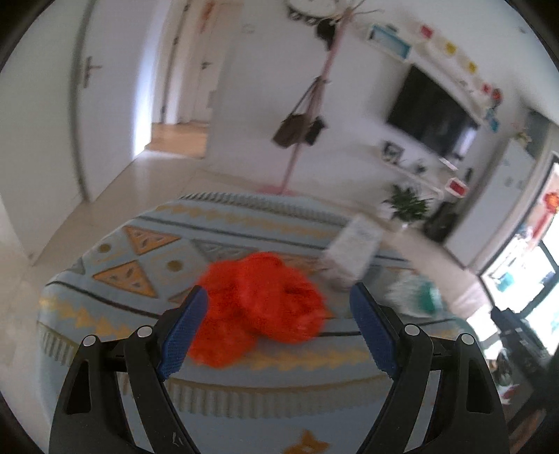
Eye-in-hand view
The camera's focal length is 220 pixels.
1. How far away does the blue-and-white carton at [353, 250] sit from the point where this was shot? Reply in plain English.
Estimated at 0.27 m.
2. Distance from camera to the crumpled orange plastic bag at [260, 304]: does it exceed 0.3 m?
no
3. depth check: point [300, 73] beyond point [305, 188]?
no
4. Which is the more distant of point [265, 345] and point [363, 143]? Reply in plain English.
That's point [363, 143].
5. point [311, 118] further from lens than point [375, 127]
no
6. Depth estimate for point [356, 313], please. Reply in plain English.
Roughly 0.09 m from the viewpoint.
